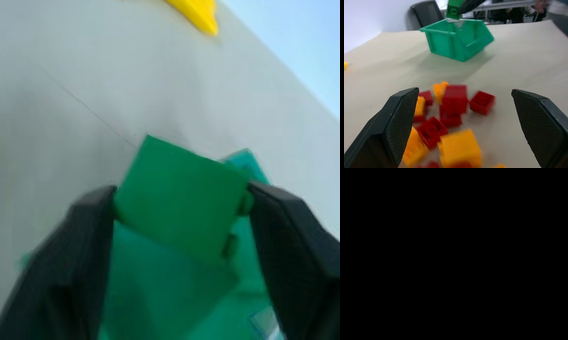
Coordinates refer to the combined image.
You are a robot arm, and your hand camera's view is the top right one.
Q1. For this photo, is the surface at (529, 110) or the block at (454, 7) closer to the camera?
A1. The surface at (529, 110)

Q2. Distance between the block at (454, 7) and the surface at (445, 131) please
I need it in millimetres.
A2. Roughly 252mm

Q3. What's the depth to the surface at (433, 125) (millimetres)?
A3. Roughly 197mm

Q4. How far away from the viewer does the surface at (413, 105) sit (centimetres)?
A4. Roughly 9.2cm

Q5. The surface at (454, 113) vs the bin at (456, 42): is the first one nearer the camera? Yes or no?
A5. Yes

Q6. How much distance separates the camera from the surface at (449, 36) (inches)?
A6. Roughly 14.2in

